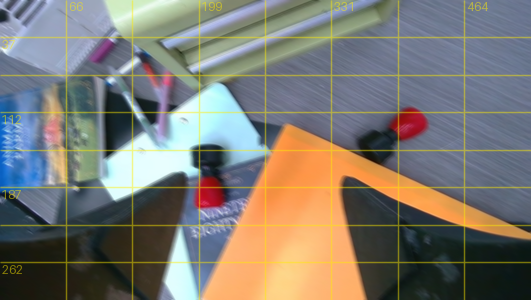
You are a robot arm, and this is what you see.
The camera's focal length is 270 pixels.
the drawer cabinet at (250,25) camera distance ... 11.9 inches
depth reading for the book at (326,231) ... 12.5 inches
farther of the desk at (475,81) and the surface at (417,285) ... the desk at (475,81)
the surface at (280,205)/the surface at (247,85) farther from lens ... the surface at (247,85)
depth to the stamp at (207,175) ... 13.0 inches
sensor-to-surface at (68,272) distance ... 2.5 inches
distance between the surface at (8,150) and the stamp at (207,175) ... 12.6 inches
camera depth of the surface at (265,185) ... 12.9 inches
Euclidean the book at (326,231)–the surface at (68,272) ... 11.3 inches
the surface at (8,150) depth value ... 15.7 inches
